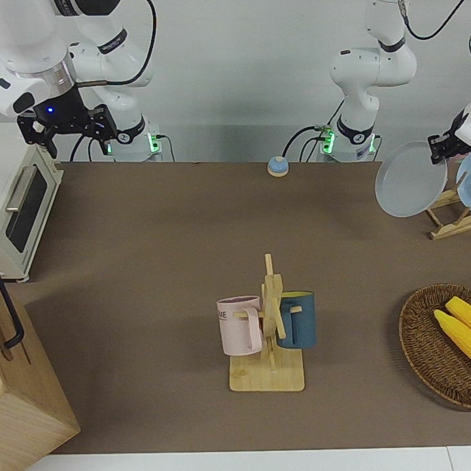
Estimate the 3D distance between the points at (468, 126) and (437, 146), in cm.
12.6
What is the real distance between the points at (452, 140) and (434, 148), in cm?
3.6
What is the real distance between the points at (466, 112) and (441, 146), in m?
0.137
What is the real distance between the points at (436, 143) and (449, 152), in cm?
4.8
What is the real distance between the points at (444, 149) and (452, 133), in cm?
6.4
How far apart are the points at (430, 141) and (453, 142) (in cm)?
4.3
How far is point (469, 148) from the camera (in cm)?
86.3
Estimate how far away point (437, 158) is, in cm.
89.6
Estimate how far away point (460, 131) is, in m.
0.715
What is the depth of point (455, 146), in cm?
82.2
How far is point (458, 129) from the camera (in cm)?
72.2
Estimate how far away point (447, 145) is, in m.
0.831
